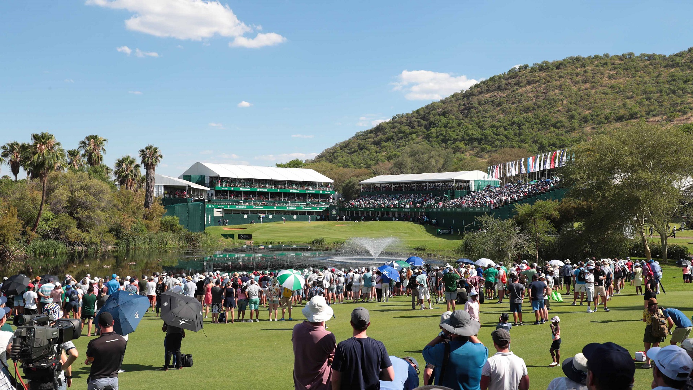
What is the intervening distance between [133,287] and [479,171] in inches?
2648

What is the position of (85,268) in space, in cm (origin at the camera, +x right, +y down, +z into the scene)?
(-1917, 541, 3928)

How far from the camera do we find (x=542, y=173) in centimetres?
7100

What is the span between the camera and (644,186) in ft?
119

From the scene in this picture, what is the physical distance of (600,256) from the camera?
3750 centimetres

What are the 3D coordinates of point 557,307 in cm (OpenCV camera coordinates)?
(713, 379, 1811)

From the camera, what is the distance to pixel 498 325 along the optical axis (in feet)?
24.9

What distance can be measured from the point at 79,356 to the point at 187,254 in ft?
137

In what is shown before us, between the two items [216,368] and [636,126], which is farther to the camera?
[636,126]

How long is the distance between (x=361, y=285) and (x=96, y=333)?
35.0 ft

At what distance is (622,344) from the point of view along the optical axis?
37.9ft

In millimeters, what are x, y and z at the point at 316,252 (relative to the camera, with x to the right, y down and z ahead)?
(-3037, 5732, 53344)

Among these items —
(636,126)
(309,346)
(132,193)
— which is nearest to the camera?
(309,346)

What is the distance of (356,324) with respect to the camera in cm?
562

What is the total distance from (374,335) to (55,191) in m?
46.9

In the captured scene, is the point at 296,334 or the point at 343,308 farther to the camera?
the point at 343,308

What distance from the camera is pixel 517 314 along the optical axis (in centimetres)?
1485

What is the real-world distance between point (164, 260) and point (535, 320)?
3856 centimetres

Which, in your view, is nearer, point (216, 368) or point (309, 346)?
point (309, 346)

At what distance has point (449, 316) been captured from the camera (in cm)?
599

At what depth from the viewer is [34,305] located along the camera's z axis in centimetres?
1488

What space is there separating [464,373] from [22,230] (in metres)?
51.5

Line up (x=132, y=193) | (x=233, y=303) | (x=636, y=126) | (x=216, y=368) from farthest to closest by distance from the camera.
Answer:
(x=132, y=193) → (x=636, y=126) → (x=233, y=303) → (x=216, y=368)
